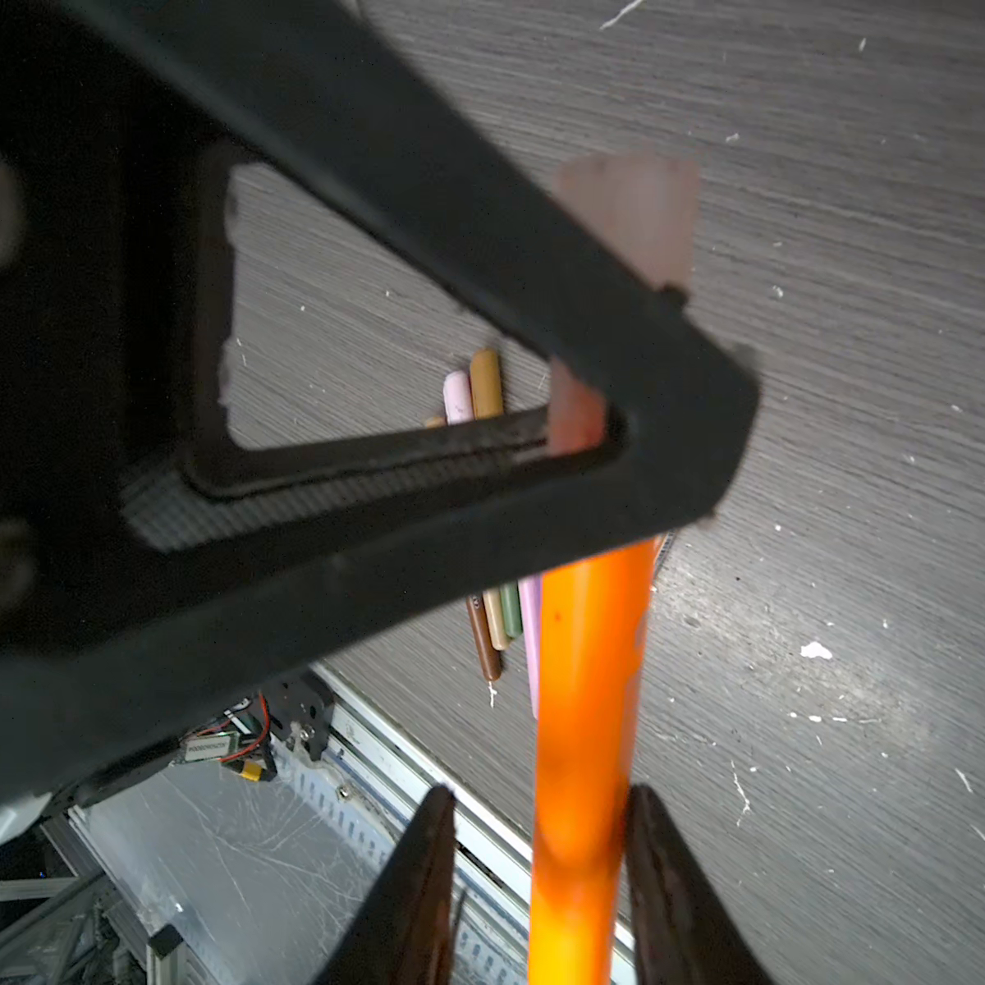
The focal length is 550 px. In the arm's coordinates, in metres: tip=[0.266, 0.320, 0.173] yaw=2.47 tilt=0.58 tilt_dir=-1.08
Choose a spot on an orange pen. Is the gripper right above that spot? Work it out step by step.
Orange pen: at (574, 750)
Going straight down, the gripper lands at: (556, 810)
Gap right in the image: about 0.010 m
Gap up in the image: about 0.022 m
Image right, in the arm's axes = (cos(yaw), sin(yaw)) = (cos(2.47), sin(2.47)) = (-0.783, 0.622)
Image up, in the arm's axes = (-sin(yaw), cos(yaw)) = (-0.622, -0.783)
Move = gap right * image right + gap up * image up = 0.010 * (-0.783, 0.622) + 0.022 * (-0.622, -0.783) = (-0.022, -0.011) m
Goal = tip + move = (0.266, 0.320) + (-0.022, -0.011) = (0.244, 0.309) m
Distance to move = sqrt((-0.022)^2 + (-0.011)^2) = 0.025 m
Lined up (within 0.02 m)? 0.025 >= 0.02, so no
